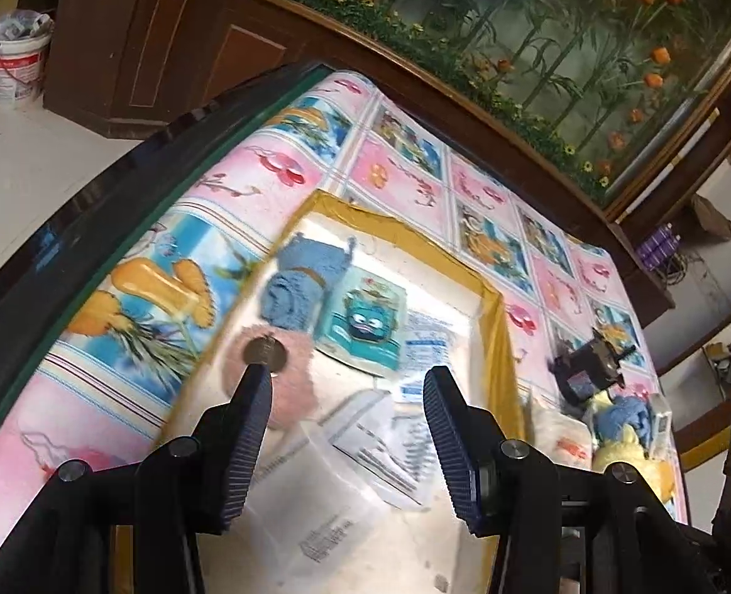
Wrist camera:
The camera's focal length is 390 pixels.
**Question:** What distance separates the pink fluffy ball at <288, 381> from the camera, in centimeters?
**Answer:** 19cm

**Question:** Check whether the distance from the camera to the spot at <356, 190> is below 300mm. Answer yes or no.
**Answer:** no

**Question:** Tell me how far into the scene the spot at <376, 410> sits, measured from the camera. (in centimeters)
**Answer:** 22cm

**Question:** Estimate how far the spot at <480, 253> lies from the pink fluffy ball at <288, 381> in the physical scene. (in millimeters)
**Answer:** 331mm

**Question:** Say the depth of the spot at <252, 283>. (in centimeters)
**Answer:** 22cm

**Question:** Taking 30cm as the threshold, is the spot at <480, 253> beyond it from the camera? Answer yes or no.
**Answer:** yes

